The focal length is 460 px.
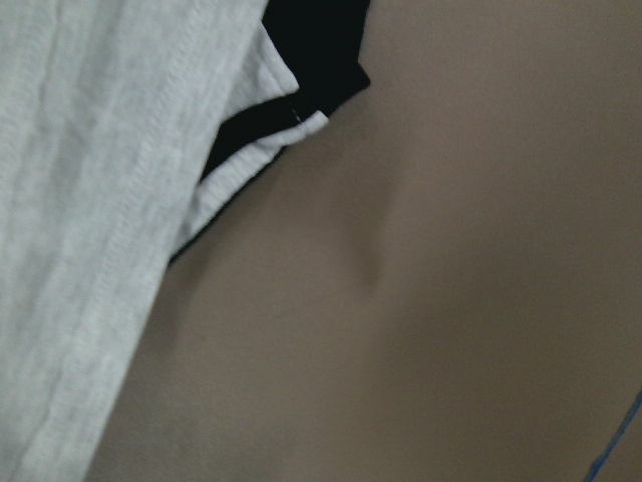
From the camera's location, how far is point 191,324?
0.620 feet

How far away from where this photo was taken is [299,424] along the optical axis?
0.218m

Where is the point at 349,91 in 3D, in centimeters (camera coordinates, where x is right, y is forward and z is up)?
(1.0, 17.0, 5.4)

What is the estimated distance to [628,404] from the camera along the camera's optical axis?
28.8 cm

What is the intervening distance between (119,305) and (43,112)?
70 millimetres

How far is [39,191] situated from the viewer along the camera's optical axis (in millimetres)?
152

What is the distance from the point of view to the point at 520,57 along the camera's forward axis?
198 millimetres

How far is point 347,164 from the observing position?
18.9 cm

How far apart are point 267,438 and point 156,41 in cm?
17.1

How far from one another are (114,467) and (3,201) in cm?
11.9

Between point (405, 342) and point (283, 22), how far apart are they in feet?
0.490

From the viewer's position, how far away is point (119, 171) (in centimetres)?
15.8

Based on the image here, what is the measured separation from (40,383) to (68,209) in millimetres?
67

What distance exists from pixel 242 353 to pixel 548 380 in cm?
17.5

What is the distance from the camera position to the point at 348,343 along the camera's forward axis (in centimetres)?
21.3

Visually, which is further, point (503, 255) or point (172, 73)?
point (503, 255)

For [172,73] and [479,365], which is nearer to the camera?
[172,73]

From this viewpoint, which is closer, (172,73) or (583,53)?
(172,73)

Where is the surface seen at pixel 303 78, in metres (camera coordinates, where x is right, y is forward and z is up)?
(-0.007, 0.165, 0.057)

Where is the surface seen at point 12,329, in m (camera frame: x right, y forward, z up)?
(-0.108, 0.162, -0.032)

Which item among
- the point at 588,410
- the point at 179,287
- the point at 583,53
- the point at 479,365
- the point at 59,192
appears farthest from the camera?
the point at 588,410

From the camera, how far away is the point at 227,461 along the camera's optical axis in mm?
211

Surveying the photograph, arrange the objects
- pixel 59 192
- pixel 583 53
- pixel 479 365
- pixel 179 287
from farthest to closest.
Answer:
pixel 479 365
pixel 583 53
pixel 179 287
pixel 59 192
